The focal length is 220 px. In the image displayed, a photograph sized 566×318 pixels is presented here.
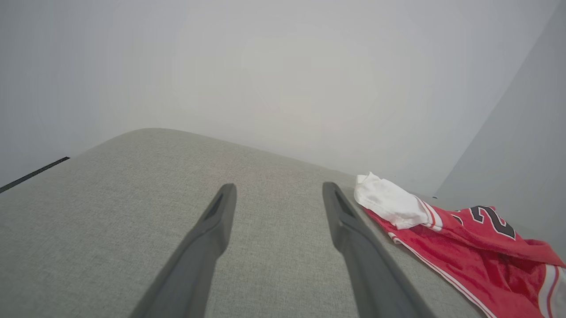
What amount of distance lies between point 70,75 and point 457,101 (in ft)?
3.932

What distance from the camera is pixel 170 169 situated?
13.73 inches

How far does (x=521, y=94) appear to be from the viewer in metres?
0.614

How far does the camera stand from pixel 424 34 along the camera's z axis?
1.819 feet

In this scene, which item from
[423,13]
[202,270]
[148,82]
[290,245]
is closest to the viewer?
[202,270]

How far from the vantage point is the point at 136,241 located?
0.226 meters

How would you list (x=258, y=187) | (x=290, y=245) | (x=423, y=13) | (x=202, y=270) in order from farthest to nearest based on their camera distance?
(x=423, y=13) > (x=258, y=187) > (x=290, y=245) > (x=202, y=270)

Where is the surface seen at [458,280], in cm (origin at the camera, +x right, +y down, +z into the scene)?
(23.2, 16.6, 27.4)

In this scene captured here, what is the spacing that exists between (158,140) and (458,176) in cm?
91.6

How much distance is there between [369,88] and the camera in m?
0.626

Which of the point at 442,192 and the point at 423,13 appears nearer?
the point at 423,13

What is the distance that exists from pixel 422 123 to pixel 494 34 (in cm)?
28.3

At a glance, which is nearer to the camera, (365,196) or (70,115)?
(365,196)

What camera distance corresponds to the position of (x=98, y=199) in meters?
0.264

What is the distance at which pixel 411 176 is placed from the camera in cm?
74.2

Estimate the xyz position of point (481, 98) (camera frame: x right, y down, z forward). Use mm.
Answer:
(587, -163, 615)

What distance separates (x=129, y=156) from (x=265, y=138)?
41.2 centimetres

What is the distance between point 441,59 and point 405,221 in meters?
0.506

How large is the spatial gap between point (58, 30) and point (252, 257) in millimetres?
881

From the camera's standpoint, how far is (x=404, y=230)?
1.057 ft

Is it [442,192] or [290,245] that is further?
[442,192]

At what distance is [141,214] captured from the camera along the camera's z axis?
0.257 metres

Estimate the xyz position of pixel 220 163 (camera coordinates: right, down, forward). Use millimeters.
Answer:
(-110, 17, 400)
